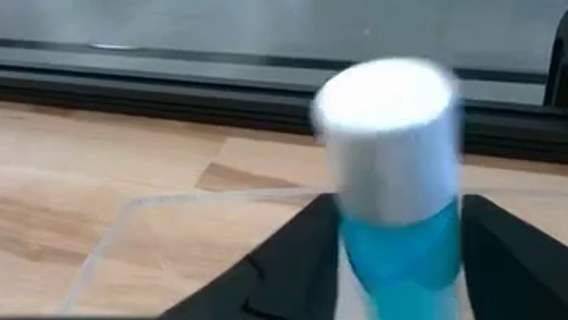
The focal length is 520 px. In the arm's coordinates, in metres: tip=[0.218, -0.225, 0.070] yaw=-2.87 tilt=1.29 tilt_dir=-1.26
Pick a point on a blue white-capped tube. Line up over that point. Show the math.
Blue white-capped tube: at (396, 197)
Going straight down, the gripper lands at: (401, 214)
Gap right in the picture ~ 0.000 m
Gap up in the picture ~ -0.012 m, ignoring height (the point only appears above the landing spot because of the viewpoint)
Picture right, in the arm's axes = (cos(yaw), sin(yaw)) = (cos(-2.87), sin(-2.87)) = (-0.963, -0.268)
Picture up, in the arm's axes = (-sin(yaw), cos(yaw)) = (0.268, -0.963)
Move = gap right * picture right + gap up * picture up = 0.000 * (-0.963, -0.268) + (-0.012) * (0.268, -0.963) = (-0.003, 0.012) m
New position = tip + move = (0.218, -0.225) + (-0.003, 0.012) = (0.215, -0.213) m
Length of the move = sqrt((-0.003)**2 + 0.012**2) = 0.012 m
Lined up before the move (within 0.02 m)? 0.012 < 0.02, so yes
